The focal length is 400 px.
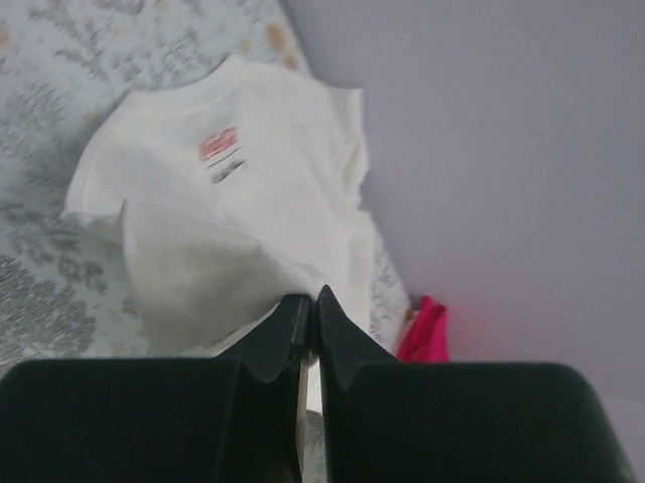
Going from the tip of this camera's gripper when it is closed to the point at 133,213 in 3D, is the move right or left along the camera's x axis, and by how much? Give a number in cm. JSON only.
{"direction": "left", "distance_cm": 7.6}

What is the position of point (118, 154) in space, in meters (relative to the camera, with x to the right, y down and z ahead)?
(-0.179, -0.083, 0.358)

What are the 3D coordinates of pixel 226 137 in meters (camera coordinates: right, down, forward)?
(-0.103, -0.126, 0.461)

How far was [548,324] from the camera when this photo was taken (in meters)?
0.78

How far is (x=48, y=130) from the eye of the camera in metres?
0.31

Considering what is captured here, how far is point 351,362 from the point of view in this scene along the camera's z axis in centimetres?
7.7

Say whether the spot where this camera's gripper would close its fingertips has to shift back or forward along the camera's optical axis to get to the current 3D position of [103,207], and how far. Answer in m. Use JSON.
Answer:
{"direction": "forward", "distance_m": 0.196}

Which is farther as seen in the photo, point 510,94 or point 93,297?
point 510,94

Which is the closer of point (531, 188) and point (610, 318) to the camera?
point (531, 188)

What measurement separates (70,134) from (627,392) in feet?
3.49

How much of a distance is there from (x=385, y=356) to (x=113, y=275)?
0.33 m

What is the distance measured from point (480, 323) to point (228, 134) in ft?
2.23

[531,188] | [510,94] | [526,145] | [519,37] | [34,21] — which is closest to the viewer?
[34,21]

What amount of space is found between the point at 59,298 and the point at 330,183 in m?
0.42

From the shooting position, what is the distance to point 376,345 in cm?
8.8

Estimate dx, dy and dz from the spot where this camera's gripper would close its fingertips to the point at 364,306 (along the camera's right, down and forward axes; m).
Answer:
(0.091, 0.092, 0.563)

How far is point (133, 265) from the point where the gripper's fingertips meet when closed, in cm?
7.5

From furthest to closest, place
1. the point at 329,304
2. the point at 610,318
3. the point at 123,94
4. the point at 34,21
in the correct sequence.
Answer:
the point at 610,318, the point at 123,94, the point at 34,21, the point at 329,304

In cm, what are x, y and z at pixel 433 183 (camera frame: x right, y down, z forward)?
(20.2, -10.4, 66.8)

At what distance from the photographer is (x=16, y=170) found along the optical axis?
29.5 cm

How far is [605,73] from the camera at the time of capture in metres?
0.46

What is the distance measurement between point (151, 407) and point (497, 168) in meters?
0.65

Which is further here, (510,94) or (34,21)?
(510,94)

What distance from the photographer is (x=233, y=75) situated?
47.2 cm

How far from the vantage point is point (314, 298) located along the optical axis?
0.13 meters

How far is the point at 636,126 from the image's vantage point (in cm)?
48.6

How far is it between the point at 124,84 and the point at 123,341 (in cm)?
23.8
